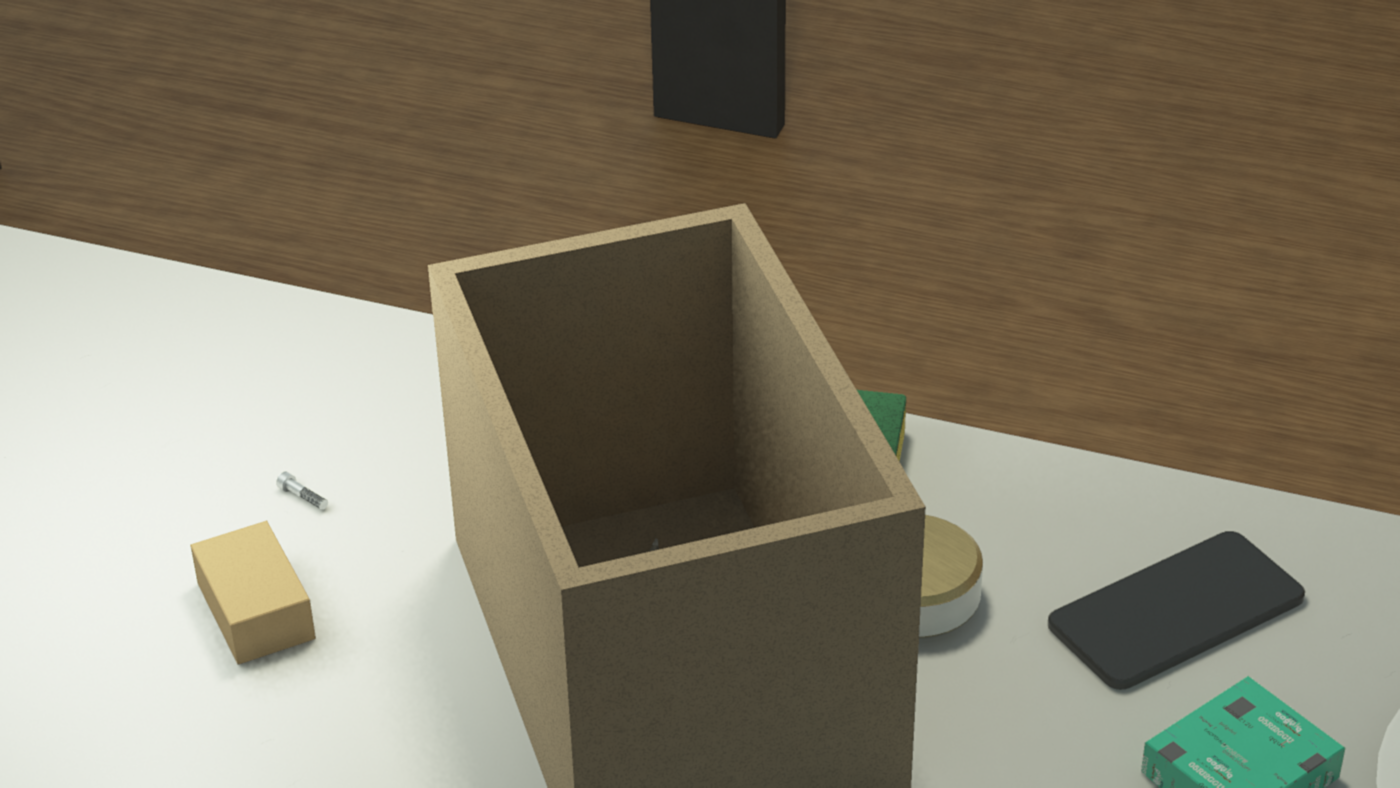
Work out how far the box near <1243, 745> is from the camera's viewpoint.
1.49 meters
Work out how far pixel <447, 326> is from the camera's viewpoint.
1.51 meters
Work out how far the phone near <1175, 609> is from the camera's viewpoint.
1.60 meters
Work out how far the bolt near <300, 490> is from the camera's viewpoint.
1.70 meters
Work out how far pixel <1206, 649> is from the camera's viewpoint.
1.58 meters
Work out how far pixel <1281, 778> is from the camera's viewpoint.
1.46 meters
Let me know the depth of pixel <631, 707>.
1.38 meters
